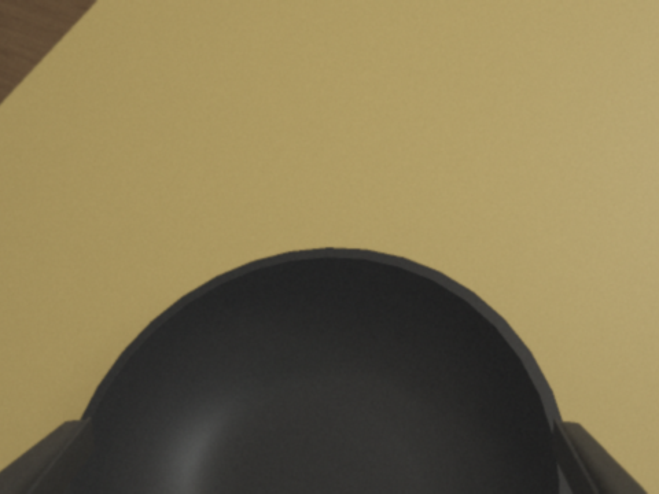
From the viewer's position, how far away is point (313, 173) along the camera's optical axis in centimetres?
25.6

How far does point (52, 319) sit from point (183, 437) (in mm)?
69

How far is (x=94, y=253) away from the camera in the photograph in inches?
10.22

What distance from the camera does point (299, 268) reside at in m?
0.206

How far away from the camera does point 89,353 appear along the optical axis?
24.0 centimetres

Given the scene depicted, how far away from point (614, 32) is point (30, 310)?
211 mm

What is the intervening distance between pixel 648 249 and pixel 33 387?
0.603ft

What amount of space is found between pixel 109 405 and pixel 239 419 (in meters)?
0.035

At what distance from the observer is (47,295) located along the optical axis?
0.255m

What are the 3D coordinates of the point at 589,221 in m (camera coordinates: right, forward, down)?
(0.075, 0.224, -0.007)

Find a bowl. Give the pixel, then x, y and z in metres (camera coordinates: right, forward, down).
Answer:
[324,389], at (-0.001, 0.212, 0.038)

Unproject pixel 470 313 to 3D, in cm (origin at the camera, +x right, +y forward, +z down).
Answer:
(3.4, 18.8, 1.6)

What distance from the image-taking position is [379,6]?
0.290 metres

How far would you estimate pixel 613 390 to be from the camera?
0.198 meters

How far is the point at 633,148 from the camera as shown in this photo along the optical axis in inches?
9.20
